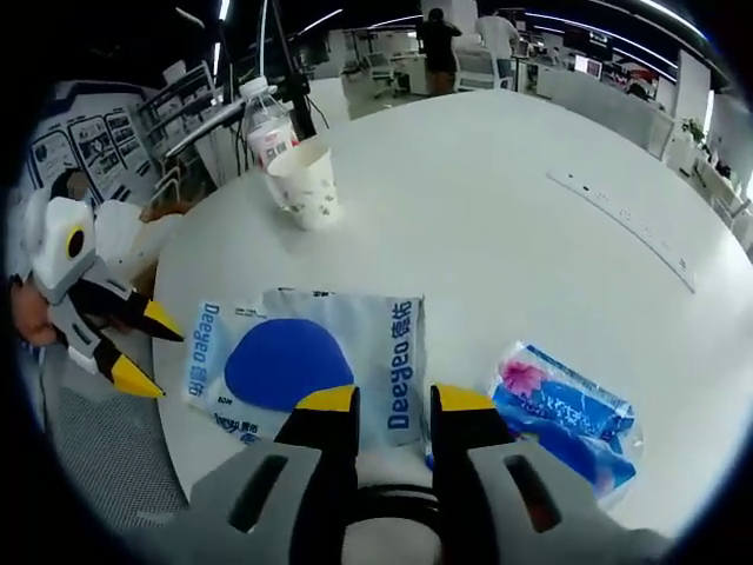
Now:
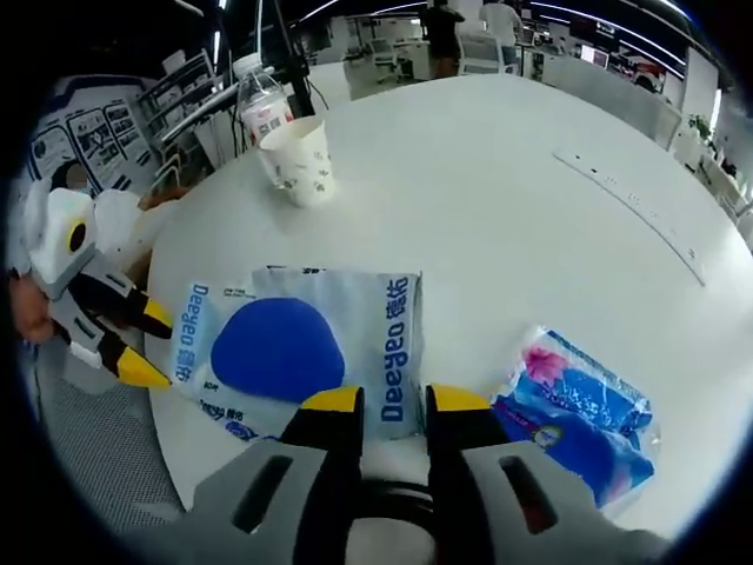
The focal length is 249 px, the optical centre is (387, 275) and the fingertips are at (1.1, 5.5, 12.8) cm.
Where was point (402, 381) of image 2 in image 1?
[408, 393]
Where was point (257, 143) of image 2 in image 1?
[264, 167]
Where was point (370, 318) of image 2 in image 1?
[377, 338]
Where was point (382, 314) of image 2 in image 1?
[389, 334]
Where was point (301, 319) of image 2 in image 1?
[312, 339]
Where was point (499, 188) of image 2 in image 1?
[495, 211]
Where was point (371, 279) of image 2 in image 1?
[378, 303]
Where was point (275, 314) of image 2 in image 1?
[286, 334]
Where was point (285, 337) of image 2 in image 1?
[297, 355]
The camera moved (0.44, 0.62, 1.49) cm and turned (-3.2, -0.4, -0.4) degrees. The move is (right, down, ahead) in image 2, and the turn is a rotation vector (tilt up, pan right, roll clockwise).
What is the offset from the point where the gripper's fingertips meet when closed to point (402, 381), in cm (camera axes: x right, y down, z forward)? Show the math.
In image 1: (408, 393)
Lens distortion: small
Corrected for the turn = (408, 393) rotated by (3.2, 0.4, 0.4) degrees = (408, 377)
Parallax in x = 408 - 402 = 6 px, too small to triangulate
Depth by eye ≈ 11.6 cm
Right of the camera ≈ 0.8 cm
Down from the camera ≈ 5.3 cm
Offset = (right, down, depth) - fingertips = (0.8, 5.3, 11.6) - (1.1, 5.5, 12.8) = (-0.3, -0.2, -1.2) cm
Is that point where the fingertips would close? yes
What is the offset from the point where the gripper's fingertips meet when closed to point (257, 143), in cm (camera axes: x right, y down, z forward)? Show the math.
In image 1: (264, 167)
Lens distortion: too large to triangulate
Depth by eye ≈ 21.7 cm
Right of the camera ≈ -14.3 cm
Down from the camera ≈ -14.6 cm
Offset = (right, down, depth) - fingertips = (-14.3, -14.6, 21.7) - (1.1, 5.5, 12.8) = (-15.4, -20.1, 8.9) cm
Is that point where the fingertips would close? no
